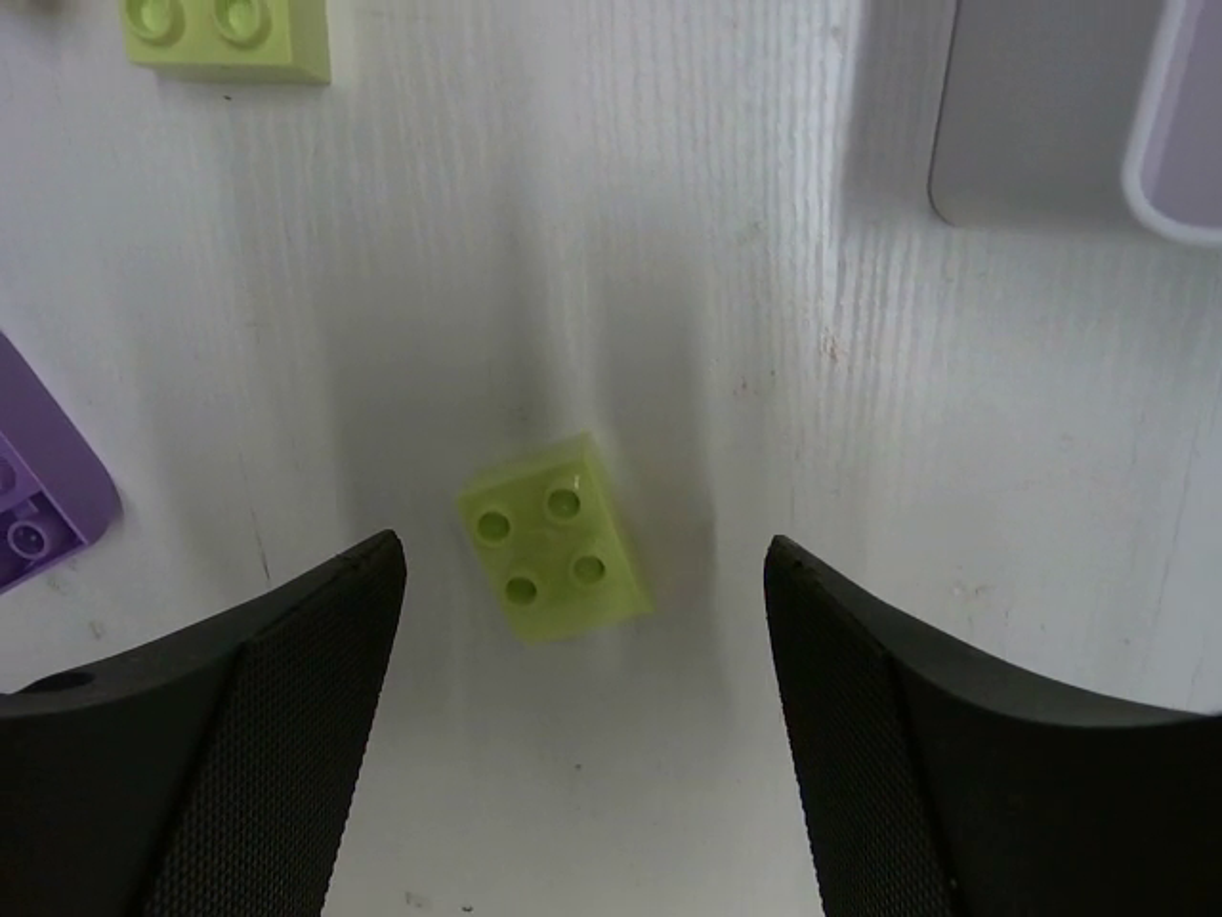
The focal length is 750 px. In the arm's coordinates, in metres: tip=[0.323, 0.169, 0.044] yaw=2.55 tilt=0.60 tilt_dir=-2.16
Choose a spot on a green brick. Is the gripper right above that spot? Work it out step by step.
Green brick: at (545, 530)
Going straight down, the gripper lands at: (582, 527)
Offset right in the image ≈ -0.008 m
Offset up in the image ≈ -0.001 m
Image right, in the arm's axes = (cos(yaw), sin(yaw)) = (cos(2.55), sin(2.55)) = (-0.830, 0.558)
Image up, in the arm's axes = (-sin(yaw), cos(yaw)) = (-0.558, -0.830)
Move = offset right × image right + offset up × image up = -0.008 × (-0.830, 0.558) + (-0.001) × (-0.558, -0.830) = (0.007, -0.004) m
Target = tip + move = (0.323, 0.169) + (0.007, -0.004) = (0.330, 0.165) m
Length of the move = √(0.007² + (-0.004)²) = 0.008 m
Lined up (within 0.02 m)? 0.008 < 0.02, so yes
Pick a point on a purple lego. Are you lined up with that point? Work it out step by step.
Purple lego: at (58, 491)
Going straight down, the gripper lands at: (582, 527)
Offset right in the image ≈ -0.120 m
Offset up in the image ≈ 0.006 m
Image right, in the arm's axes = (cos(yaw), sin(yaw)) = (cos(2.55), sin(2.55)) = (-0.830, 0.558)
Image up, in the arm's axes = (-sin(yaw), cos(yaw)) = (-0.558, -0.830)
Move = offset right × image right + offset up × image up = -0.120 × (-0.830, 0.558) + 0.006 × (-0.558, -0.830) = (0.096, -0.072) m
Target = tip + move = (0.323, 0.169) + (0.096, -0.072) = (0.419, 0.097) m
Length of the move = √(0.096² + (-0.072)²) = 0.120 m
Lined up (within 0.02 m)? 0.120 ≥ 0.02, so no
